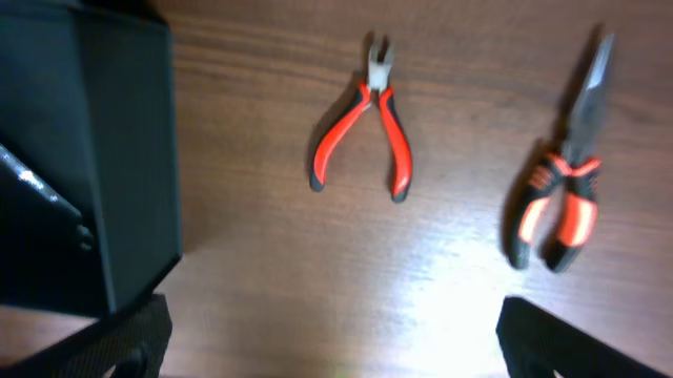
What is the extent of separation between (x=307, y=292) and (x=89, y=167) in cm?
18.8

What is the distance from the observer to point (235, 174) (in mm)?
262

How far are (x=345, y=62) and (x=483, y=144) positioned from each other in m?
0.11

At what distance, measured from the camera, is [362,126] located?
0.799 ft

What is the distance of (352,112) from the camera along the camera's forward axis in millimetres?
228

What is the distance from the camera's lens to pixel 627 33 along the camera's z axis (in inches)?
8.39

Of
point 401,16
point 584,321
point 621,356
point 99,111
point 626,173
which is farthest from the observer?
point 584,321

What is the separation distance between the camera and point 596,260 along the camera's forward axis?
0.27m

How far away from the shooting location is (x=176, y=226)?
276mm

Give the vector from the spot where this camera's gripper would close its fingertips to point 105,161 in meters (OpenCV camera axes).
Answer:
(-0.125, -0.049, 0.091)

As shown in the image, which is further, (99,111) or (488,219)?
(488,219)

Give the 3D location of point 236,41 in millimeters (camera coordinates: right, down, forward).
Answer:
(-66, -99, 229)

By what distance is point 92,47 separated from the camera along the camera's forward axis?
0.17 meters

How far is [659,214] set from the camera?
253 millimetres

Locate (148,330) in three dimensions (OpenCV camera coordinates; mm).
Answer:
(-46, 36, 85)

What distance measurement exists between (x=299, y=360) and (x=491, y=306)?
183 millimetres

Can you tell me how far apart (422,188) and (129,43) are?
0.21 m

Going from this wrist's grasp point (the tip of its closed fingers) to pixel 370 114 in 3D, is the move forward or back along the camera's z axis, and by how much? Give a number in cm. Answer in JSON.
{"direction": "forward", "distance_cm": 14.6}

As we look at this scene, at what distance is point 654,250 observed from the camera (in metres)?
0.26

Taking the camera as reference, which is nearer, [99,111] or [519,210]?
[99,111]

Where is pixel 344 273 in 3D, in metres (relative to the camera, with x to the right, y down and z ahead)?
(0.009, 0.072, 0.288)

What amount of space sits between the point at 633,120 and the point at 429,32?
6.04 inches

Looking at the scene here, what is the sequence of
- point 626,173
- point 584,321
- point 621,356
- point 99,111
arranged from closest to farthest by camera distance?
point 621,356
point 99,111
point 626,173
point 584,321

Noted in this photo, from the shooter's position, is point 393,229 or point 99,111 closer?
point 99,111

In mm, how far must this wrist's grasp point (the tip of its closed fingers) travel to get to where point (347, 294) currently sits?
208

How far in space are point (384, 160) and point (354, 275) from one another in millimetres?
103

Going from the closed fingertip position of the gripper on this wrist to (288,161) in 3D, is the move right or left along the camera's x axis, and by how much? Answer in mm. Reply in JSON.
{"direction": "left", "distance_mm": 33}
